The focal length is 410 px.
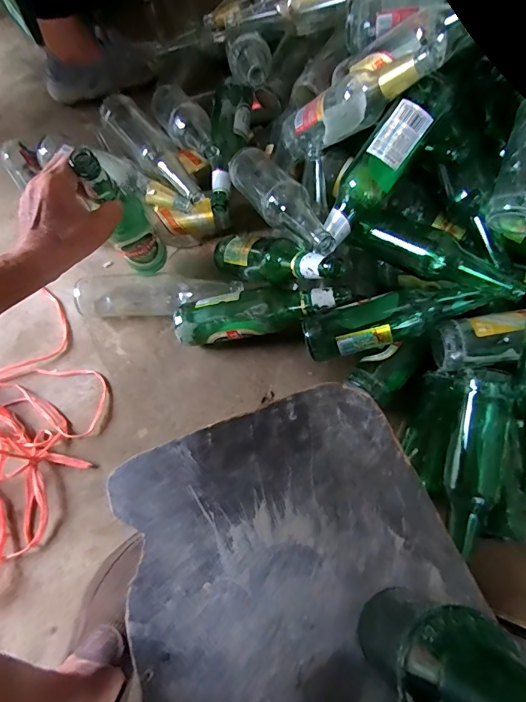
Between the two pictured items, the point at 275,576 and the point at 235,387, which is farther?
the point at 235,387

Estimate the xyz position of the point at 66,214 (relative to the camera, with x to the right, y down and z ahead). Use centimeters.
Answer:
(-20.1, -13.9, 42.3)

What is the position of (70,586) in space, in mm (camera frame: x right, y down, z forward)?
(-262, 320, 563)

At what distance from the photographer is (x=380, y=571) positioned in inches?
14.53

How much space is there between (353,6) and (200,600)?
0.78 metres

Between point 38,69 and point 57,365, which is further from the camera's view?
point 38,69

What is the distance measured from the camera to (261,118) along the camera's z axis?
825 mm

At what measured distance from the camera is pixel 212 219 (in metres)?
0.74

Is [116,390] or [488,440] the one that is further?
[116,390]

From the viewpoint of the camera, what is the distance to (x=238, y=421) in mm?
432

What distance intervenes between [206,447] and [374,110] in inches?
19.49

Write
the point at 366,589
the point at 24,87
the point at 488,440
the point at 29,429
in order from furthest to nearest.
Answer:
the point at 24,87 > the point at 29,429 > the point at 488,440 > the point at 366,589

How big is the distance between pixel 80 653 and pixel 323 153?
73.8 centimetres

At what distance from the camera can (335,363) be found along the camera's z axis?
642 mm

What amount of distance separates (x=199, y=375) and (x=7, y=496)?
0.32m

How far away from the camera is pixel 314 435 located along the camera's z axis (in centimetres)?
42.2

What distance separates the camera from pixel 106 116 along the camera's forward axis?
2.381ft

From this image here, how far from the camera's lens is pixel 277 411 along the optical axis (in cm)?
43.5

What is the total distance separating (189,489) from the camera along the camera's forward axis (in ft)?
1.33

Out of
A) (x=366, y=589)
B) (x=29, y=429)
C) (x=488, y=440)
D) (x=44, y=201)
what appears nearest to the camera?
(x=366, y=589)

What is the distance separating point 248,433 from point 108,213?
0.953ft

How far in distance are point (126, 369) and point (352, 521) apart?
44.1 cm

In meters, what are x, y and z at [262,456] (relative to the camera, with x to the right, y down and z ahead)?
(-0.001, 0.105, 0.415)
